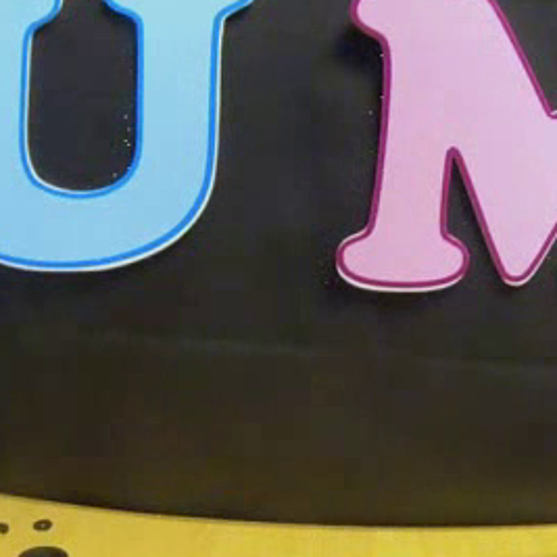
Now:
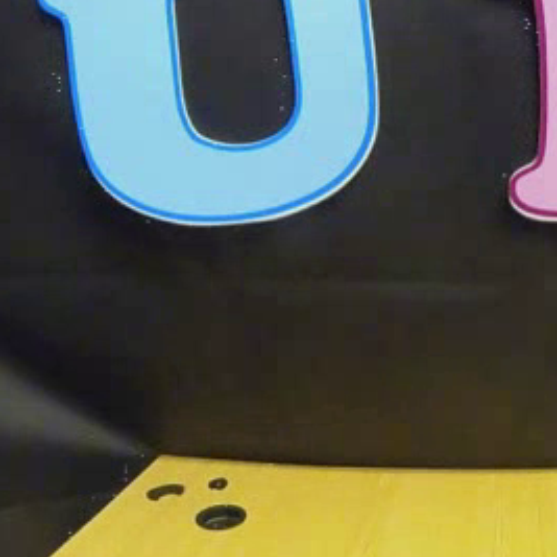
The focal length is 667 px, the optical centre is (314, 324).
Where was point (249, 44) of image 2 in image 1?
[98, 91]
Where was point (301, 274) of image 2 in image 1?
[128, 324]
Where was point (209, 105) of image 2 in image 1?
[51, 148]
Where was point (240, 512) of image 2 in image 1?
[63, 554]
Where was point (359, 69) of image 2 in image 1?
[202, 126]
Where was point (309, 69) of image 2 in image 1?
[153, 122]
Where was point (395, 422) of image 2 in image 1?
[212, 474]
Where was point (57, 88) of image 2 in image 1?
out of view
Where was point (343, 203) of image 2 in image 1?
[172, 258]
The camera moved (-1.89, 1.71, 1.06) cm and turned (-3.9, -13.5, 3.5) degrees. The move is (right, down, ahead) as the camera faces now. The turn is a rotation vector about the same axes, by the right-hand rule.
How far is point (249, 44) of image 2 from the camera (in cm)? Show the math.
Same point in image 1: (98, 91)
Lens distortion: too large to triangulate
Depth by eye ≈ 54.5 cm
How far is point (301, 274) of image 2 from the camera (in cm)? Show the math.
Same point in image 1: (128, 324)
Lens distortion: too large to triangulate
Depth by eye ≈ 63.0 cm
